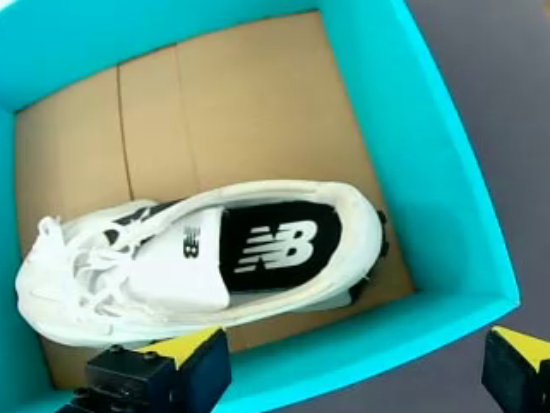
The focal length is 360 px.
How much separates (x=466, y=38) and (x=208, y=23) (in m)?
0.275

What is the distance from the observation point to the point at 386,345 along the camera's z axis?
0.156 metres

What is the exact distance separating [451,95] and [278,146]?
0.592 feet

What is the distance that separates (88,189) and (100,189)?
14 mm

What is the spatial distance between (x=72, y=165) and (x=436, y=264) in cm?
32.6

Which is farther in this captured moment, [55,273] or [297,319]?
[297,319]

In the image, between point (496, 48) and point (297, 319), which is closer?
point (297, 319)

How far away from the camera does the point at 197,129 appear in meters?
0.307

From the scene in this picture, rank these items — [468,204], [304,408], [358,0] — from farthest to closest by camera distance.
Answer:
[304,408], [358,0], [468,204]

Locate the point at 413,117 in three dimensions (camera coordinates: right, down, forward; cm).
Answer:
(8.0, -5.3, 19.6)

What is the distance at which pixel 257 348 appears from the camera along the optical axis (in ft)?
0.877

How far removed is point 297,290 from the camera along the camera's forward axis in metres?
0.185

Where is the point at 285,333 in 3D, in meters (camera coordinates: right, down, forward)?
(0.005, 0.101, 0.277)

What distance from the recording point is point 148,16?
0.274 metres

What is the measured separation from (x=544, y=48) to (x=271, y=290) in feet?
1.382

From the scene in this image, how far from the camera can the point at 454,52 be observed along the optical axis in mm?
323

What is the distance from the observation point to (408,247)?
0.877 feet

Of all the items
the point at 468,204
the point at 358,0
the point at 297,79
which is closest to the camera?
the point at 468,204

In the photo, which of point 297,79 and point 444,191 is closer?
point 444,191

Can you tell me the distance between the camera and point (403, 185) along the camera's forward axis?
24.5cm

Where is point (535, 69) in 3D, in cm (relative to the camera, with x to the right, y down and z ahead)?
(29.4, -16.5, 31.7)

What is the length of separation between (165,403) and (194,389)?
1.6 cm

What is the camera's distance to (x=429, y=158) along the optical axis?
0.192 meters
